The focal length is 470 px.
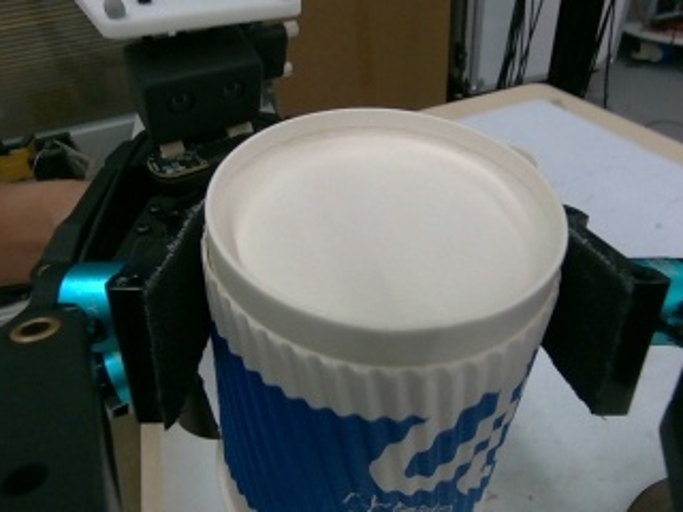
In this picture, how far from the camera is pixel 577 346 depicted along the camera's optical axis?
0.086m

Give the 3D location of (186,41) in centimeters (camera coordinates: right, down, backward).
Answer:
(-5.2, -7.2, -15.4)

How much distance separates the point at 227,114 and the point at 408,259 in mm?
122

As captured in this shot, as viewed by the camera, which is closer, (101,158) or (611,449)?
(611,449)

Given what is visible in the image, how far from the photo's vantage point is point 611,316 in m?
0.076

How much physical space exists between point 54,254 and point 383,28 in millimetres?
1869

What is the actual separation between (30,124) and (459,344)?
2.438 meters

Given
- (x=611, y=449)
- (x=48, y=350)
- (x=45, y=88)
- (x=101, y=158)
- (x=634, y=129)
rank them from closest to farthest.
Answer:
1. (x=48, y=350)
2. (x=611, y=449)
3. (x=634, y=129)
4. (x=45, y=88)
5. (x=101, y=158)

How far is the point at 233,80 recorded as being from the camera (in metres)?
0.158

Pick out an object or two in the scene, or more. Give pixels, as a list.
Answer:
- cup (378,310)

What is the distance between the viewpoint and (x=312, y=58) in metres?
1.798

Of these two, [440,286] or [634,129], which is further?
[634,129]

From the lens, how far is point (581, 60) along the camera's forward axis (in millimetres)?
1283

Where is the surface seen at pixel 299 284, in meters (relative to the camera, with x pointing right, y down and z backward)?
(-0.006, 0.004, -0.070)

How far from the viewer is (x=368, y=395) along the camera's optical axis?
0.219ft

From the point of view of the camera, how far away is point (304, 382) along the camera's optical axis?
0.068 m

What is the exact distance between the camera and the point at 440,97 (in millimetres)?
2016
